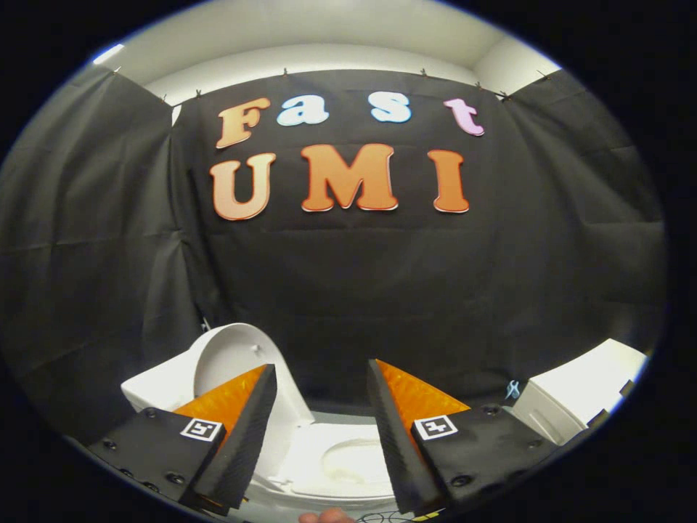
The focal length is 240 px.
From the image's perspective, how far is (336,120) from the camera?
3.232 feet

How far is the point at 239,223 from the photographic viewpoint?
1.038 meters

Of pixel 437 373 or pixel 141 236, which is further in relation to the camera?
pixel 437 373

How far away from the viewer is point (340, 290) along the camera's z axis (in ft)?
3.406

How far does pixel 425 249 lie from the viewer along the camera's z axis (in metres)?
1.016

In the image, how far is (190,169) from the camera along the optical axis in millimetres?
1022

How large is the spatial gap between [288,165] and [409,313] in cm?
95.7

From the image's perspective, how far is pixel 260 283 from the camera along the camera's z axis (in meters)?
1.059

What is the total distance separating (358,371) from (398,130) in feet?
4.505

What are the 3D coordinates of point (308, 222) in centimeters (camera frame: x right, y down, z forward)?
(-17.4, -19.7, 102.1)

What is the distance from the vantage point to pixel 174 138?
92.6 centimetres

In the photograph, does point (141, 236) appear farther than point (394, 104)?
No

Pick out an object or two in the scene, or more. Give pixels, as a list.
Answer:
- white tank (158,388)
- white toilet lid (237,354)
- small pale blue clip (512,390)

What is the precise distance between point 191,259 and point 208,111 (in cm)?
109.1

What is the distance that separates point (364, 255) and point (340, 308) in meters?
0.289

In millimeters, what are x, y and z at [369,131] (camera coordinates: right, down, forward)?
(120, -721, 985)

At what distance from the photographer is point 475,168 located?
978 millimetres
